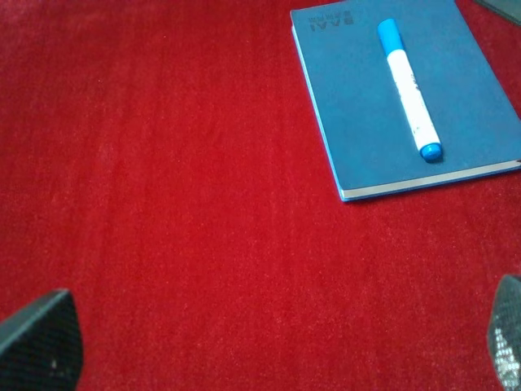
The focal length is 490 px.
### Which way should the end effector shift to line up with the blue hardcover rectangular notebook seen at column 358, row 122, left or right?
For the blue hardcover rectangular notebook seen at column 358, row 122, it's right.

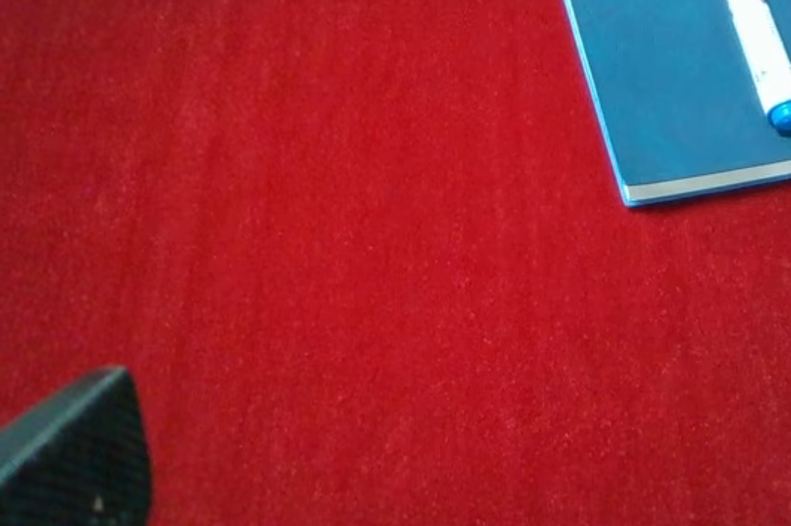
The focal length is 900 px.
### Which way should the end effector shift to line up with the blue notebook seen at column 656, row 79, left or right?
For the blue notebook seen at column 656, row 79, it's right.

